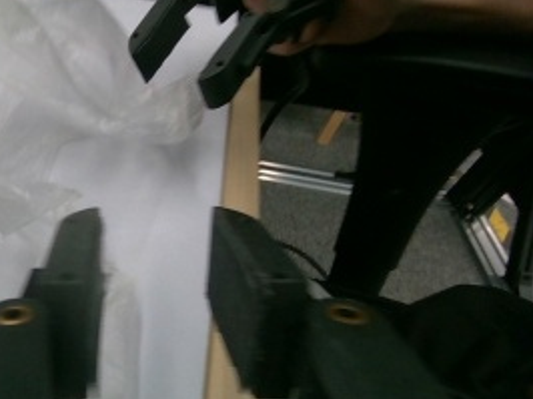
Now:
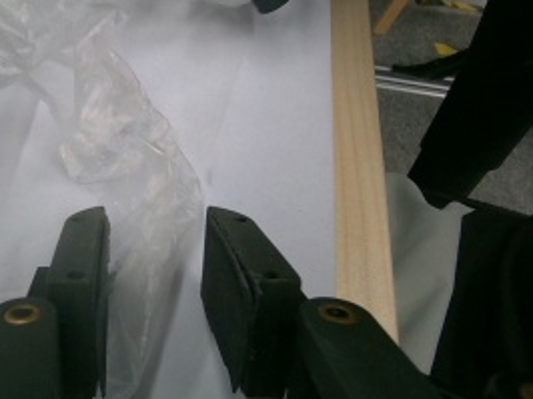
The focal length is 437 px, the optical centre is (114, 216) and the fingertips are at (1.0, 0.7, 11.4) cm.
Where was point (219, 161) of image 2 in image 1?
[143, 276]
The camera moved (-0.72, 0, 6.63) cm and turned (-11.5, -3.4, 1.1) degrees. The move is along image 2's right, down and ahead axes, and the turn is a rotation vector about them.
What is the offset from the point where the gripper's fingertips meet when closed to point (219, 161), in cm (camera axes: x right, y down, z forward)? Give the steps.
In image 1: (143, 276)
Lens distortion: small
With the camera's turn undone = (143, 276) rotated by (11.5, 3.4, -1.1) degrees = (169, 187)
Parallax in x = 169 - 219 = -50 px
Pixels from centre = 169 - 114 = 55 px
Depth = (focal length * move right - pixels from centre * move ahead) / parallax = (437 * (-0.72) - 55 * 6.63) / (-50) = (-314.64 - 364.65) / (-50) = -679.29 / (-50) = 13.6 cm
Right of the camera = (x - centre x) * depth / focal length = (219 - 114) * 13.6 / 437 = 3.3 cm
Down from the camera = (y - centre y) * depth / focal length = (161 - 216) * 13.6 / 437 = -1.7 cm
Offset = (right, down, depth) - fingertips = (3.3, -1.7, 13.6) - (1.0, 0.7, 11.4) = (2.3, -2.4, 2.2) cm
Is that point where the fingertips would close? no
